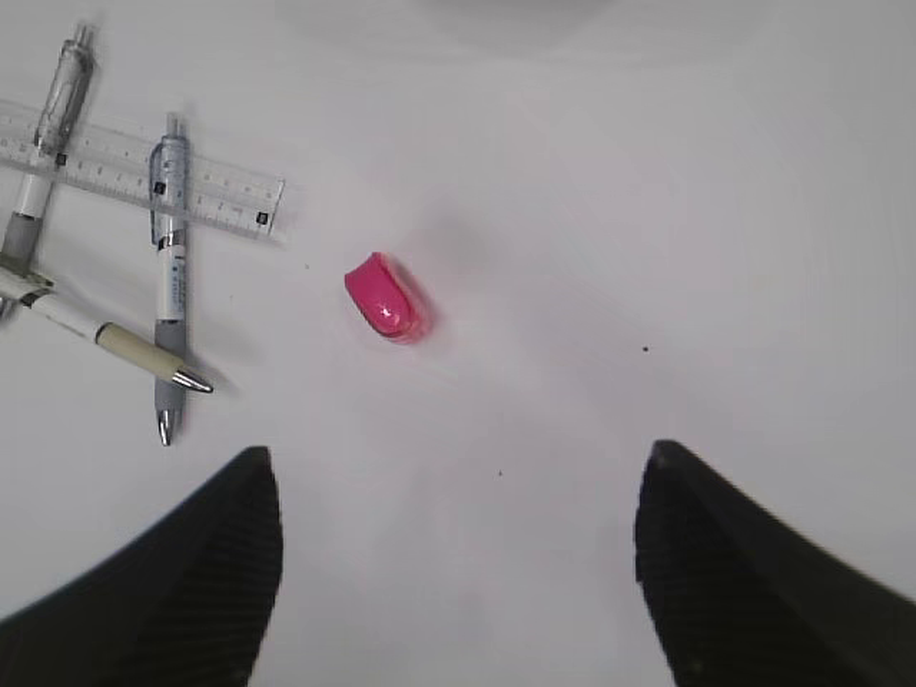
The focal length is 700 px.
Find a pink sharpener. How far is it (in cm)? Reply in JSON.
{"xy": [382, 289], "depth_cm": 27.6}
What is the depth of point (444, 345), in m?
0.307
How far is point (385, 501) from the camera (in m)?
0.308
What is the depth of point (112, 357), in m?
0.327
